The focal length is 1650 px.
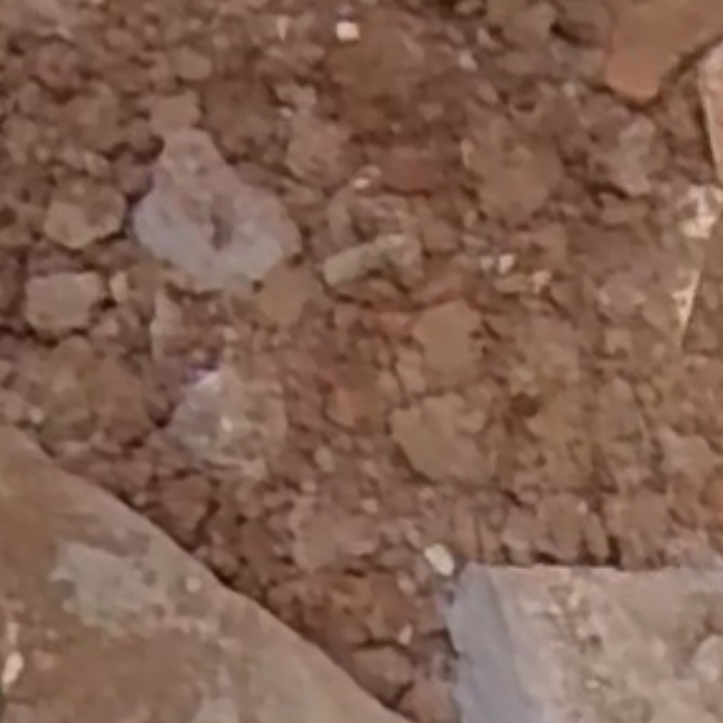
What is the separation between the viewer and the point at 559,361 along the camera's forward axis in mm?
714

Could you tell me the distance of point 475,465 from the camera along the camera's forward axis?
27.74 inches

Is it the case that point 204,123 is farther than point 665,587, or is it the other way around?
point 204,123

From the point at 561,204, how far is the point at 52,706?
1.008ft

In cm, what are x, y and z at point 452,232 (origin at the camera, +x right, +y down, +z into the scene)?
(4.2, -5.9, 75.0)

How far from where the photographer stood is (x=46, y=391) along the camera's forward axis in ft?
2.469

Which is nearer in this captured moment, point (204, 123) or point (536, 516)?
point (536, 516)

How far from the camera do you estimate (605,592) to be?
66.8 centimetres

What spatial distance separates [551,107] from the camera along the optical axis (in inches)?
29.89

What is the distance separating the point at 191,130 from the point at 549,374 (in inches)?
8.10

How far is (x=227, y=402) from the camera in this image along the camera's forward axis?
0.749 metres

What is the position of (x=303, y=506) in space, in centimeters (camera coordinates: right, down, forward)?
(-2.5, 6.4, 73.1)

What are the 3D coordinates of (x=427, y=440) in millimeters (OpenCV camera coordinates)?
(29, 34, 717)

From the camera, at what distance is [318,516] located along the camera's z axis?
72.9 cm

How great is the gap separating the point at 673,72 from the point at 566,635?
0.266m

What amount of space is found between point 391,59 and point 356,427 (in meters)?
0.180

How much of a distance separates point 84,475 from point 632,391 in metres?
0.241

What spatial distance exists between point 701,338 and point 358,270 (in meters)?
0.155

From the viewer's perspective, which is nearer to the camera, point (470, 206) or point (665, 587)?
point (665, 587)

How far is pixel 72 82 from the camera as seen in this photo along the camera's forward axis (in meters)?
0.822

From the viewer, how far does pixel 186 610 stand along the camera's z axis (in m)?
0.682
